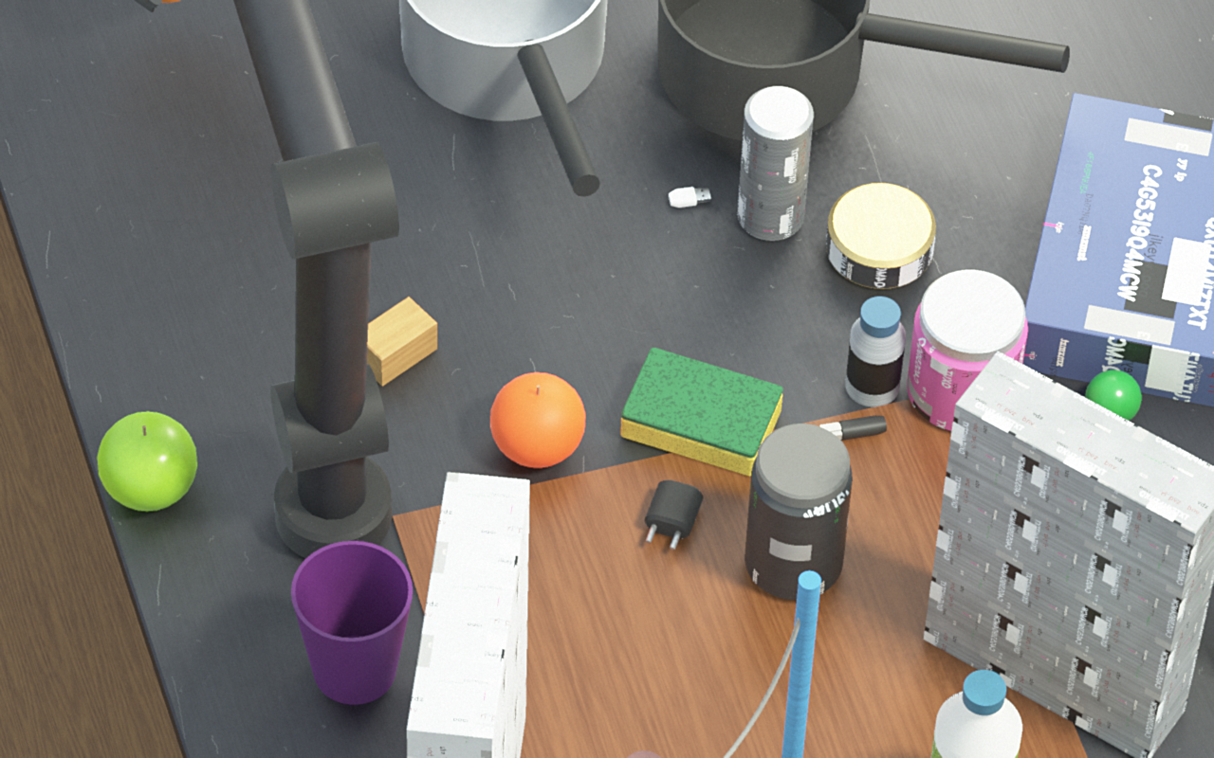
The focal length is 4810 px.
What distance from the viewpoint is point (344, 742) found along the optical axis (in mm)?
3522

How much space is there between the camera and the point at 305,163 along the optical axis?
3.24 meters

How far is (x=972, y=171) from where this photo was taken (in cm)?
385.6

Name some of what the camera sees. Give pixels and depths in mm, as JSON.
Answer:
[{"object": "ball", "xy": [1115, 393], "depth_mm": 3677}, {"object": "jar", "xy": [798, 509], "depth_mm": 3509}]

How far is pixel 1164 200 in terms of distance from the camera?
3765 mm

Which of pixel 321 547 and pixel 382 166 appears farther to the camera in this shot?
pixel 321 547

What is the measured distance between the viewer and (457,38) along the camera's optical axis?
3.80 meters

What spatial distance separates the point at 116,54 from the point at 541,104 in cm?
38.3

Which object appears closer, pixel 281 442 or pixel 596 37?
pixel 281 442

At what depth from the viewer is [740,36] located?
393.1 cm

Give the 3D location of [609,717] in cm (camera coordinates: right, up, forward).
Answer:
(0.2, -24.9, 353.7)

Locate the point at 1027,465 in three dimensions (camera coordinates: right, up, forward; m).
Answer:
(0.292, -0.060, 3.347)

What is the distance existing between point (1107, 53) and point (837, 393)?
419 millimetres

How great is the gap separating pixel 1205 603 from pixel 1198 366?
0.31m

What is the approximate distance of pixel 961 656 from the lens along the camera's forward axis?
3569 millimetres

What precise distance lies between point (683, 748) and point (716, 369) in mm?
327

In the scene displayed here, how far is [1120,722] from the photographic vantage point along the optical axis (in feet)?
11.50

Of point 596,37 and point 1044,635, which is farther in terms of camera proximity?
point 596,37
